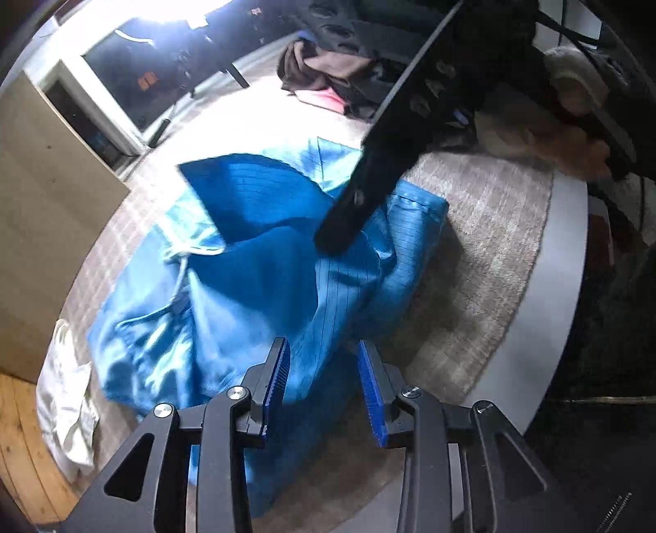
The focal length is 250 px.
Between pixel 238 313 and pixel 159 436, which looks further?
pixel 238 313

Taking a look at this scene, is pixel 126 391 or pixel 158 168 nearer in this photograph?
pixel 126 391

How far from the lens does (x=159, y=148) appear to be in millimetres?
364

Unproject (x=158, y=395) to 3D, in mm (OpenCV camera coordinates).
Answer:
(-122, 87, 139)

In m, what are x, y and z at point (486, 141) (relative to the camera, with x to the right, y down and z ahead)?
(0.189, -0.159, 0.222)

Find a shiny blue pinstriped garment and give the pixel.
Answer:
(245, 267)

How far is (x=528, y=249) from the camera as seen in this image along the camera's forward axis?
176 millimetres

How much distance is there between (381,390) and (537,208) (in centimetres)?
25.4

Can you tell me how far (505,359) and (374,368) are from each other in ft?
0.45

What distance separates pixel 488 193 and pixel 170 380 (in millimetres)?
319

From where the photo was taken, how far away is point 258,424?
0.07 m

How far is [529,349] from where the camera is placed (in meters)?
0.15

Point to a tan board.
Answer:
(41, 184)

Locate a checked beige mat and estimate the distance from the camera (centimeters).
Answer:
(492, 213), 19.5 centimeters

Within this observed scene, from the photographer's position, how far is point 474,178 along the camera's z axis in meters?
0.21

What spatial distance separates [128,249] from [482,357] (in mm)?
432

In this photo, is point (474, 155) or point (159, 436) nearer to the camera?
point (159, 436)

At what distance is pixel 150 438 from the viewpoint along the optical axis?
49mm

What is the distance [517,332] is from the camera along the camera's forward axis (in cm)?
15.6

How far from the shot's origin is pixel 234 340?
0.16m
